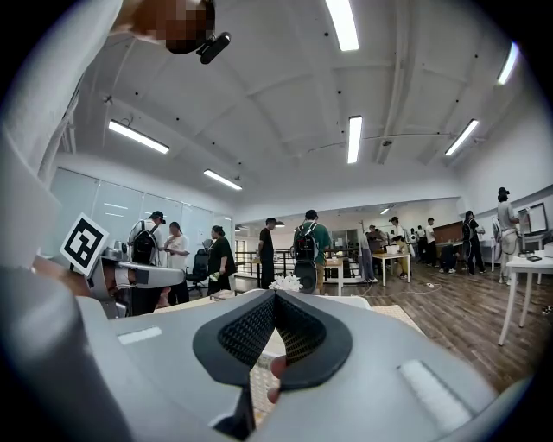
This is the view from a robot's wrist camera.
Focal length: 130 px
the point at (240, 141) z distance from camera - 2.80 m
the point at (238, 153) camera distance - 3.21 m
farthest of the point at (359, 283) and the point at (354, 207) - The point at (354, 207)
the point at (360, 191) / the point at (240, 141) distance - 3.37 m
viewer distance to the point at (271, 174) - 4.34 m
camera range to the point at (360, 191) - 3.16 m
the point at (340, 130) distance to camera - 2.37 m
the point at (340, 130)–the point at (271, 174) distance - 2.56 m
